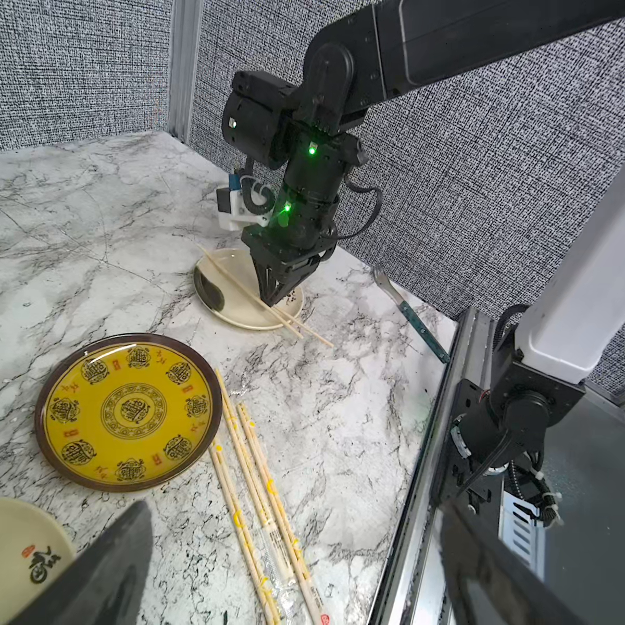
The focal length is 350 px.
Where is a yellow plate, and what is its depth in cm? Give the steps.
Pixel: (127, 409)
Endpoints: (128, 334), (128, 490)
Apparent size = 490 - 334 = 156 px
Real size ~ 14.0 cm
Depth = focal length * real size / apparent size = 350 * 14.0 / 156 = 31.4 cm
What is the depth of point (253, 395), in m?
0.37
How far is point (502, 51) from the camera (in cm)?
23.1
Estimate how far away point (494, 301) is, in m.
0.63
